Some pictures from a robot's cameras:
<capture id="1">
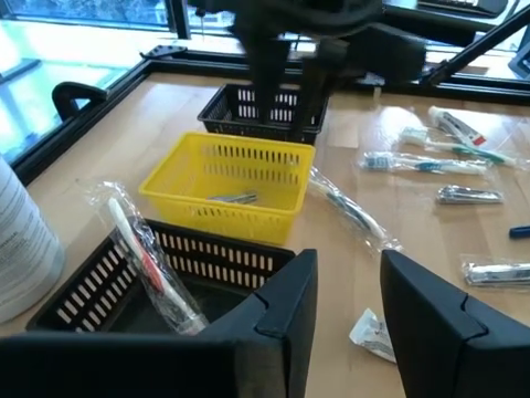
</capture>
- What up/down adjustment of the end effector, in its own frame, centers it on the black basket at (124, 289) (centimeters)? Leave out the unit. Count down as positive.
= 11.6
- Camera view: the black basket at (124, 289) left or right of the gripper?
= left
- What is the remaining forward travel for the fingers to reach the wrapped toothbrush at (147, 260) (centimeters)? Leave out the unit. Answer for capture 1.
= 14.9
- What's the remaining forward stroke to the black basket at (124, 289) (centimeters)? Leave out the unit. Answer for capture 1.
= 16.1
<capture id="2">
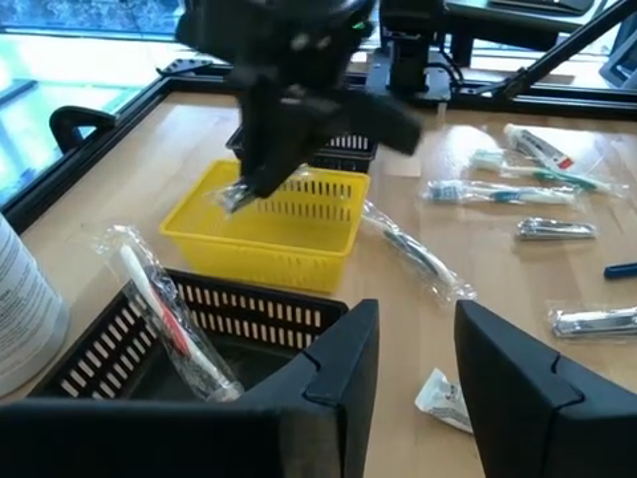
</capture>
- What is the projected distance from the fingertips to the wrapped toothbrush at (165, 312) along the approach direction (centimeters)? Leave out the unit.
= 14.9
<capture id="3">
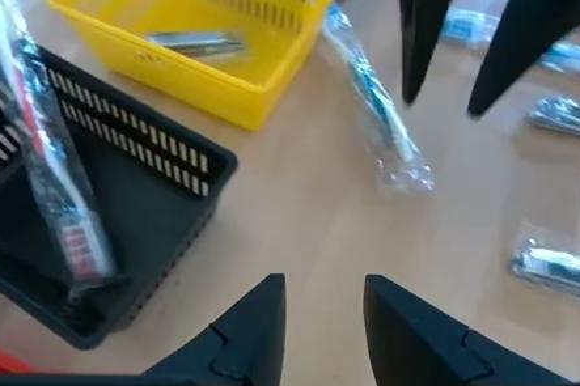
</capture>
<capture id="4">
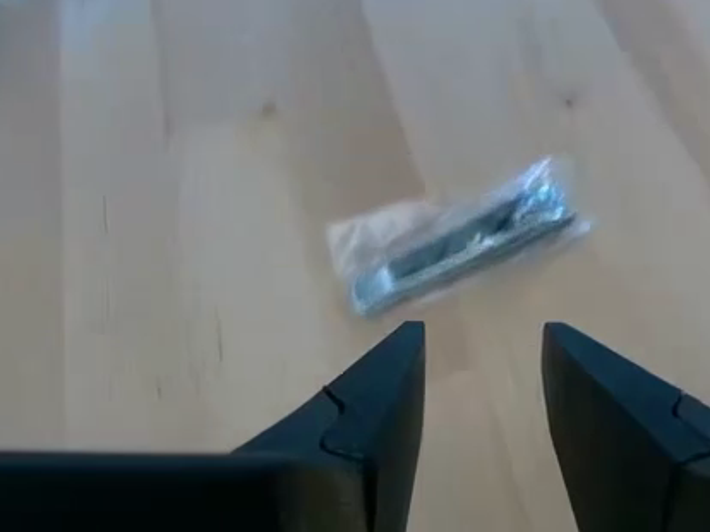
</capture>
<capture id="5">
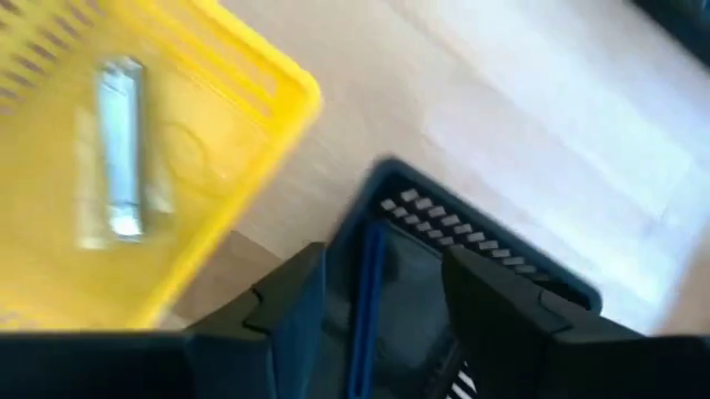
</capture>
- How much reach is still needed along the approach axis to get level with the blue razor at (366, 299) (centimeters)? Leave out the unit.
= 5.2
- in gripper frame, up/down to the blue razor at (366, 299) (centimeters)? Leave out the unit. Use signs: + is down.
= 5.3
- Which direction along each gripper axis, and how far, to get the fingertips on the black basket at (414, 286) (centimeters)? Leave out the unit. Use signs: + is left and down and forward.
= -2.0, 5.0, 5.9
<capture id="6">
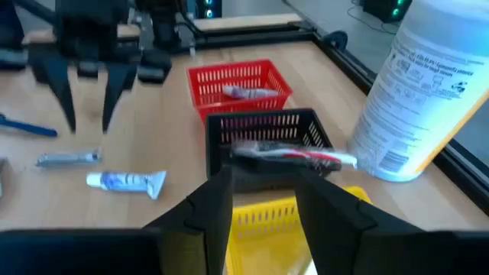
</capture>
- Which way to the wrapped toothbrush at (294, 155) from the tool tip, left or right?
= right
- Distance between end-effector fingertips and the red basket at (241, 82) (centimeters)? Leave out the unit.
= 37.4
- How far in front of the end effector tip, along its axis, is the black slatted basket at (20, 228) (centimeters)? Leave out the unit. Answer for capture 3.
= 13.4
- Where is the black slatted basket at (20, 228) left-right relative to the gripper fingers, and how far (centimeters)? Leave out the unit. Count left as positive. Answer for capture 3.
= 16.6
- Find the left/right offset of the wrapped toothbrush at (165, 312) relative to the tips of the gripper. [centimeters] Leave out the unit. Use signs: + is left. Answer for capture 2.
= 14.8
